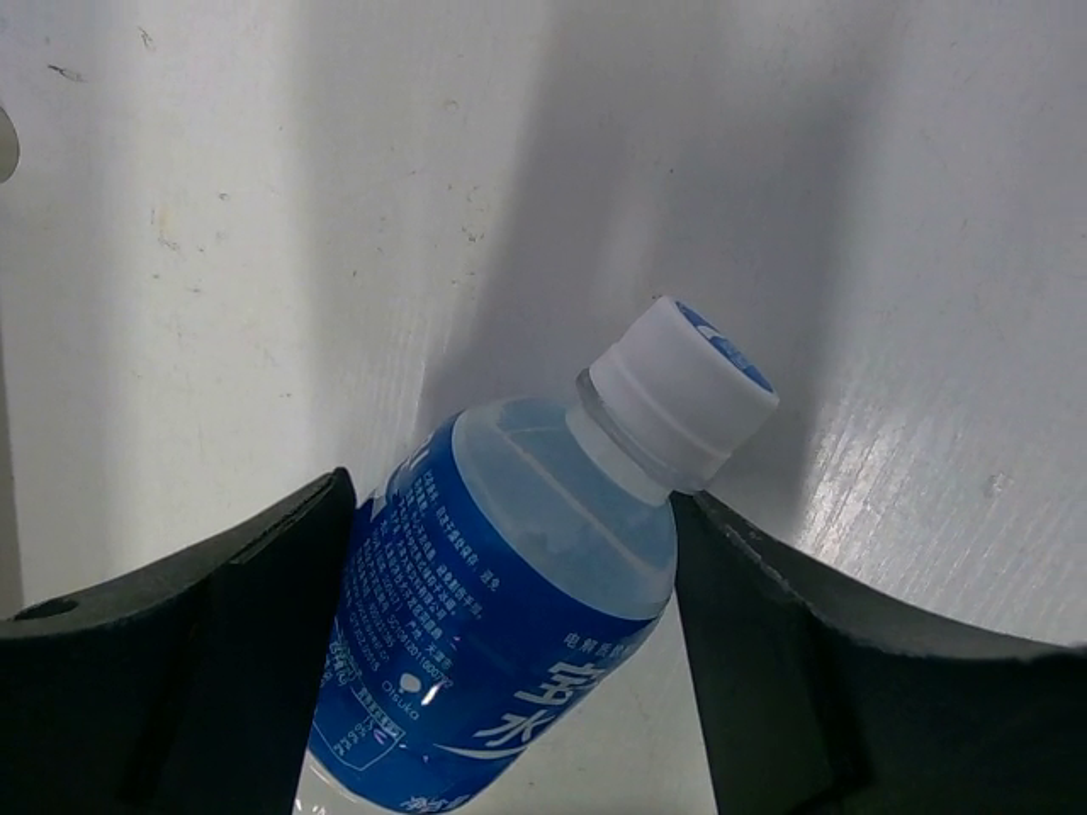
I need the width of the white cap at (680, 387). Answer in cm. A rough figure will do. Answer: 3
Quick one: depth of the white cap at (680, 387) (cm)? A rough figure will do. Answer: 11
